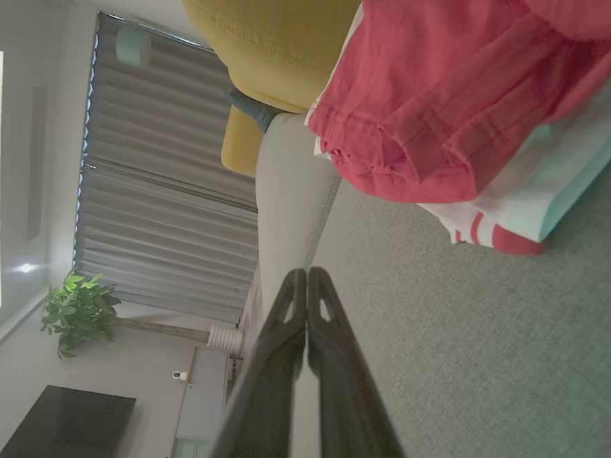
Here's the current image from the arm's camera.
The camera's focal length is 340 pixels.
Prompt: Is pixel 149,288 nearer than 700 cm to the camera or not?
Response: Yes

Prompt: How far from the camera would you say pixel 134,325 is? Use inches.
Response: 140.4

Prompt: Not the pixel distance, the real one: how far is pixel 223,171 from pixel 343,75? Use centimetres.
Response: 377.3

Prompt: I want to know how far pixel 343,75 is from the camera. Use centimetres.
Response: 21.9

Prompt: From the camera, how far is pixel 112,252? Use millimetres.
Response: 3935

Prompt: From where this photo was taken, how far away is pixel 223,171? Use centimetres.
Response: 383.3

